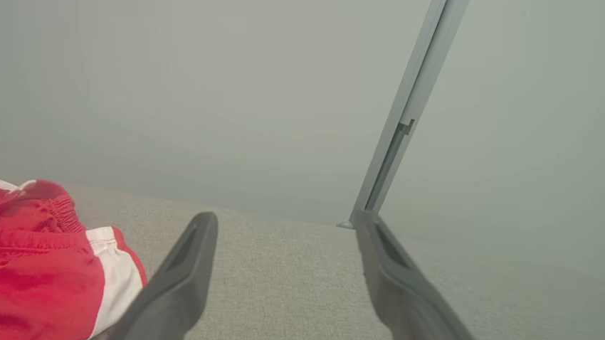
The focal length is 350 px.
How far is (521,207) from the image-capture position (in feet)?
2.87

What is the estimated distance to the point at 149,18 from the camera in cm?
59.7

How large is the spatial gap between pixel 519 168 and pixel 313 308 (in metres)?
0.74

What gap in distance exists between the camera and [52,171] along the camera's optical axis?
648 mm

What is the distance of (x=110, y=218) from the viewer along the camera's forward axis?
35.6 centimetres

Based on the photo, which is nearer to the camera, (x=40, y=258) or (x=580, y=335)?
(x=40, y=258)

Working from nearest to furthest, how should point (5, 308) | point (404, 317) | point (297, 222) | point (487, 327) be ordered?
point (404, 317)
point (5, 308)
point (487, 327)
point (297, 222)

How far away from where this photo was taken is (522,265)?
0.55m

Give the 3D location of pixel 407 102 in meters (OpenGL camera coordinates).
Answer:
(0.219, 0.139, -0.745)

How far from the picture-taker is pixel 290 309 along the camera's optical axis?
0.29 meters

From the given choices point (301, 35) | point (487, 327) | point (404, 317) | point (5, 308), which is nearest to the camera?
point (404, 317)

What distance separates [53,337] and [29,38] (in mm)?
586

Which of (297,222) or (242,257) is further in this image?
(297,222)

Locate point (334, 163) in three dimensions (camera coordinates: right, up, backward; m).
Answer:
(0.069, 0.014, -0.752)

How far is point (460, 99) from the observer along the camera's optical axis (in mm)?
755

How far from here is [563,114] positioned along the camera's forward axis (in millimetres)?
797

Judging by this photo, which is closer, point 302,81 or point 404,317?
point 404,317

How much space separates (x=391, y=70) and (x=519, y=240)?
59.4cm

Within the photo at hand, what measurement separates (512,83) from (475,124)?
0.11 m

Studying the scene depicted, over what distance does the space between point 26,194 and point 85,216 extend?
5.8cm

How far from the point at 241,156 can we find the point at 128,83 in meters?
0.24

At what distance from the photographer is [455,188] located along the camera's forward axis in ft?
2.74

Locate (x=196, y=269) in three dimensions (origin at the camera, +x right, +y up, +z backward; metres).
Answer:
(-0.025, -0.024, -0.080)
